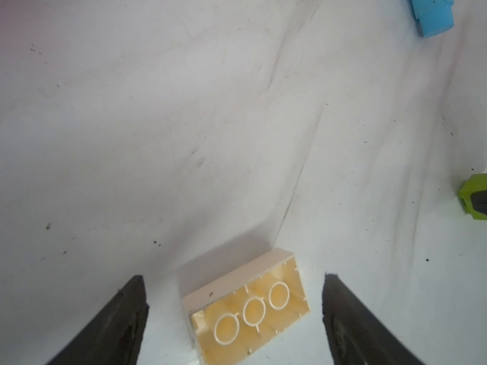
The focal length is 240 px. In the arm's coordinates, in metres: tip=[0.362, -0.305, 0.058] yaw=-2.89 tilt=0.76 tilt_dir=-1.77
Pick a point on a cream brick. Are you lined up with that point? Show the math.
Cream brick: pixel (248, 310)
Spot straight below the gripper: (205, 264)
Offset right in the picture ~ 0.018 m
Offset up in the picture ~ -0.018 m
Picture right, in the arm's axes = (cos(yaw), sin(yaw)) = (cos(-2.89), sin(-2.89)) = (-0.969, -0.249)
Picture up, in the arm's axes = (-sin(yaw), cos(yaw)) = (0.249, -0.969)
Move = offset right * picture right + offset up * picture up = 0.018 * (-0.969, -0.249) + (-0.018) * (0.249, -0.969) = (-0.022, 0.013) m
New position = tip + move = (0.362, -0.305) + (-0.022, 0.013) = (0.340, -0.292) m
Length of the move = sqrt((-0.022)**2 + 0.013**2) = 0.026 m
Lined up (within 0.02 m)? 0.026 >= 0.02, so no
